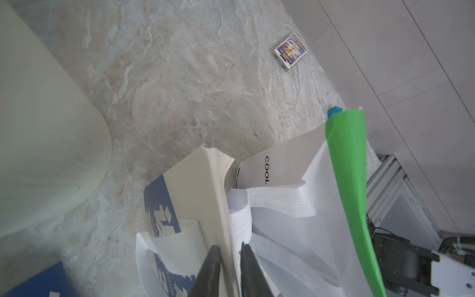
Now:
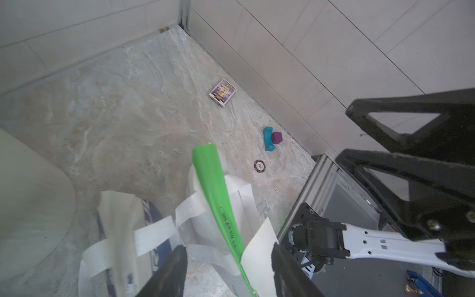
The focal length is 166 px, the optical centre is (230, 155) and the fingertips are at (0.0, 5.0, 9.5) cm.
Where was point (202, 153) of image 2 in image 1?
[353, 124]
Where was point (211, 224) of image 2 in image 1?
[308, 232]
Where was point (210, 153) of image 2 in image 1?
[360, 126]
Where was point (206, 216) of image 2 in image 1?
[302, 221]
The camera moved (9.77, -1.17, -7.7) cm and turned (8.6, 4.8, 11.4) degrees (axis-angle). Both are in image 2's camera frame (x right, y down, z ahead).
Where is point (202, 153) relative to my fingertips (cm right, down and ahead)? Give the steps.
Same point in image 1: (353, 124)
Lens distortion: small
With the camera's turn undone = (353, 124) rotated by (-8.6, -4.8, -11.4) degrees = (325, 130)
Parallax in x = 325 - 202 = 123 px
Pixels from centre = 325 - 230 = 95 px
Depth = (focal length × move right - pixels from centre × move ahead) / parallax = (166 × 9.77 - 95 × (-7.7)) / 123 = (1621.82 - (-731.5)) / 123 = 2353.32 / 123 = 19.1 cm
Right of the camera = (x - centre x) × depth / focal length = (202 - 230) × 19.1 / 166 = -3.2 cm
Down from the camera = (y - centre y) × depth / focal length = (153 - 155) × 19.1 / 166 = -0.2 cm
From the fingertips = (right, down, depth) - fingertips = (-3.2, -0.2, 19.1) - (0.0, 5.0, 9.5) = (-3.2, -5.2, 9.6) cm
Between the fingers? no
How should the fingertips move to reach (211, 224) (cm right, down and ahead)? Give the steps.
Same point in image 1: (308, 232)
Lens distortion: small
With the camera's turn undone = (308, 232) rotated by (-8.6, -4.8, -11.4) degrees = (313, 244)
Parallax in x = 313 - 211 = 102 px
Pixels from centre = 313 - 230 = 83 px
Depth = (focal length × move right - pixels from centre × move ahead) / parallax = (166 × 9.77 - 83 × (-7.7)) / 102 = (1621.82 - (-639.1)) / 102 = 2260.92 / 102 = 22.2 cm
Right of the camera ≈ -2.6 cm
Down from the camera ≈ 8.6 cm
From the fingertips = (right, down, depth) - fingertips = (-2.6, 8.6, 22.2) - (0.0, 5.0, 9.5) = (-2.6, 3.6, 12.7) cm
Between the fingers? no
